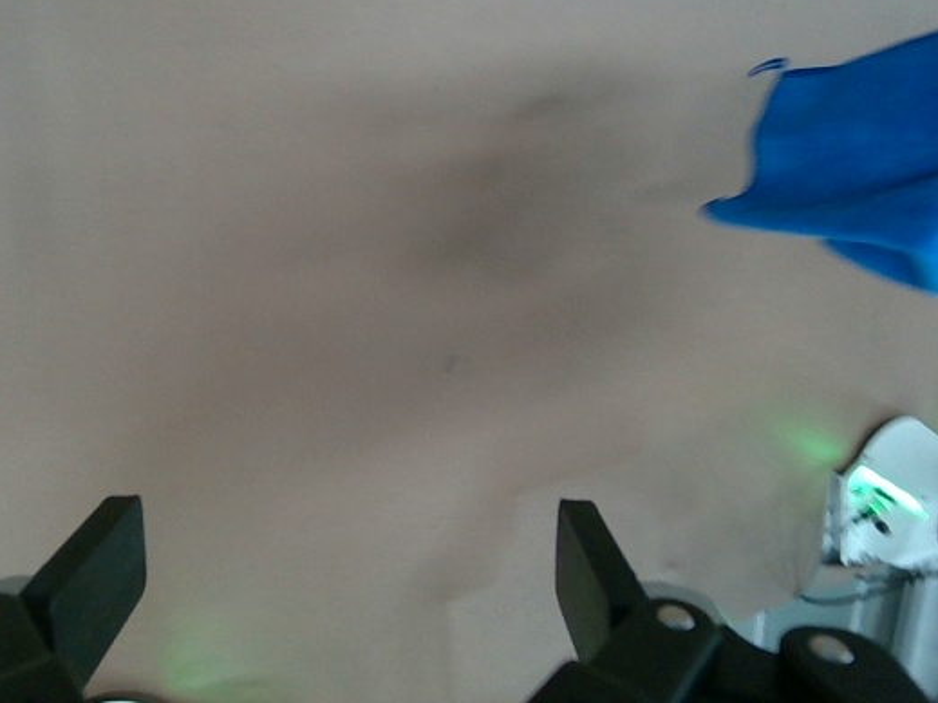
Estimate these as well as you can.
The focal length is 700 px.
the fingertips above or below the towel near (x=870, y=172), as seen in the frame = below
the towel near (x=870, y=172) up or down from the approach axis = up
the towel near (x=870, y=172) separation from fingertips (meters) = 0.382
